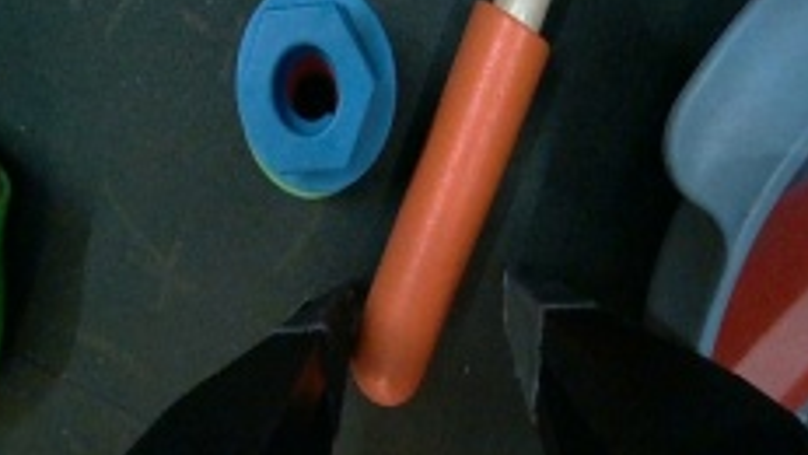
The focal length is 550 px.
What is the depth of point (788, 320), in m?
0.109
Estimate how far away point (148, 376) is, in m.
0.163
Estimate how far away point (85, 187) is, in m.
0.156
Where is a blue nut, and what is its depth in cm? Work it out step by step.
Position in the image: (306, 85)
Opposite edges: (239, 87), (393, 87)
Size in the image = 393 - 239 = 154 px
True size ≈ 3.3 cm
Distance from the camera = focal length × true size / size in the image = 550 × 3.3 / 154 = 11.8 cm
